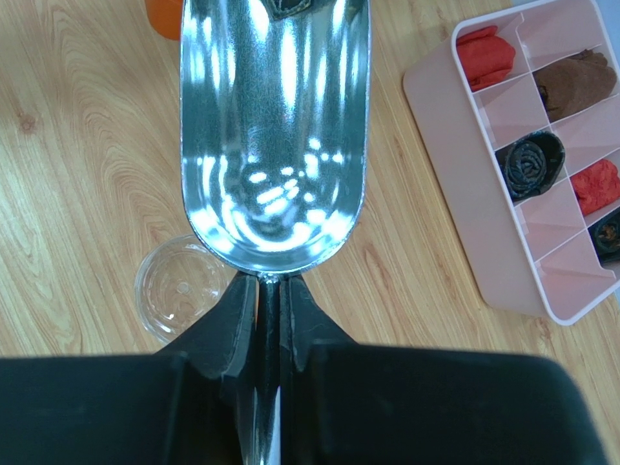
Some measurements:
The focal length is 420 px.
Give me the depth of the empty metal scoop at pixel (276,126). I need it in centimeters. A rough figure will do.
The depth is 11 cm.
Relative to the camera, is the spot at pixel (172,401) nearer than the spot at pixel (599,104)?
Yes.
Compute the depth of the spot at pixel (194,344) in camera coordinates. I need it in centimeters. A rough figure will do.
Somewhere near 8 cm.
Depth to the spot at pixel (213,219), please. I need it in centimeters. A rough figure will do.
Roughly 11 cm.
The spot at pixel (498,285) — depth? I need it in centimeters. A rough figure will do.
46 cm from the camera.
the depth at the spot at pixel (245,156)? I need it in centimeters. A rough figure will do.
Depth: 11 cm.
